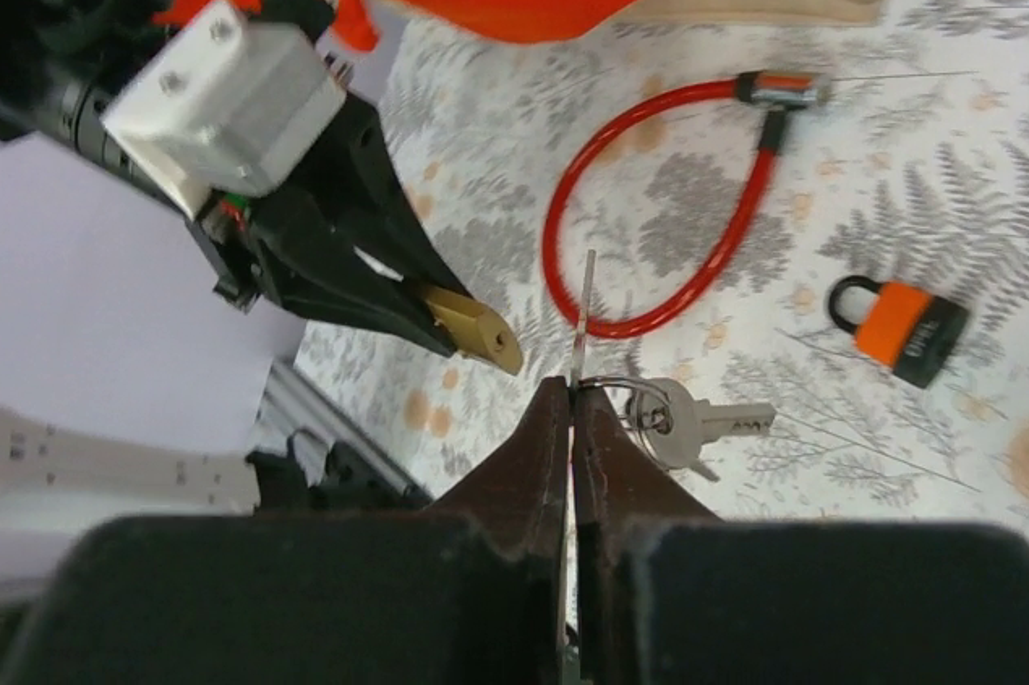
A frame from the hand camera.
Suppose a laser rangefinder on the camera measures both. Which reflection returns later, the thin silver key @ 582,313 or the brass padlock?
Answer:
the thin silver key
Advising a photographer using on-camera flash on two matching objects: which risks being underexposed, the thin silver key @ 582,313 or the brass padlock?
Answer:
the thin silver key
